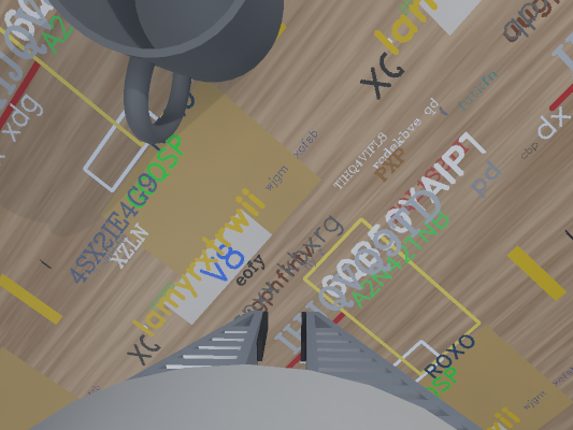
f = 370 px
Along the approach direction, how far must the gripper still advance to reach the mug?

That'd be 0.120 m.

Along the approach direction, how far must the gripper still advance to reach the point at [46, 31]?

That'd be 0.126 m.

Along the approach direction, how far must the gripper still advance to reach the point at [240, 233]?

That'd be 0.123 m.

Along the approach direction, how far must the gripper still advance to reach the point at [99, 26]?

That'd be 0.057 m.

Should the hand be moved left or right to match up with the mug?

Confirmed: left.

Estimate how far the point at [99, 26] sits to the left or right of the gripper tips.

About 0.080 m left, I think.

Do I correct left or right to get aligned with the point at [46, 31]?

left

Left or right: which way must the jaws travel to line up with the point at [240, 233]?

Pretty sure it's left.

